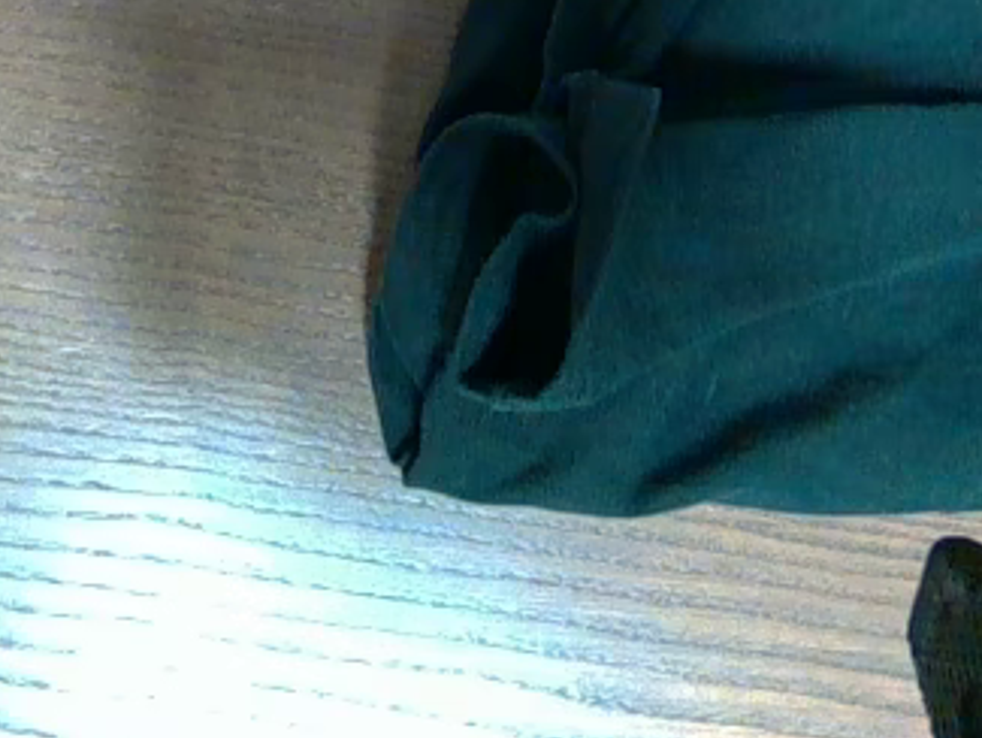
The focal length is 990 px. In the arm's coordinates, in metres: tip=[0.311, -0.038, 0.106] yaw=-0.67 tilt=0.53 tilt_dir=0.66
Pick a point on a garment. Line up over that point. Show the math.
Garment: pixel (892, 228)
Going straight down, the gripper lands at: (347, 435)
Offset right in the picture ≈ 0.121 m
Offset up in the picture ≈ 0.046 m
Picture right, in the arm's axes = (cos(yaw), sin(yaw)) = (cos(-0.67), sin(-0.67)) = (0.784, -0.621)
Picture up, in the arm's axes = (-sin(yaw), cos(yaw)) = (0.621, 0.784)
Move = offset right × picture right + offset up × picture up = 0.121 × (0.784, -0.621) + 0.046 × (0.621, 0.784) = (0.123, -0.039) m
Target = tip + move = (0.311, -0.038) + (0.123, -0.039) = (0.434, -0.077) m
Length of the move = √(0.123² + (-0.039)²) = 0.129 m
Lined up before the move (within 0.02 m)? 0.129 ≥ 0.02, so no
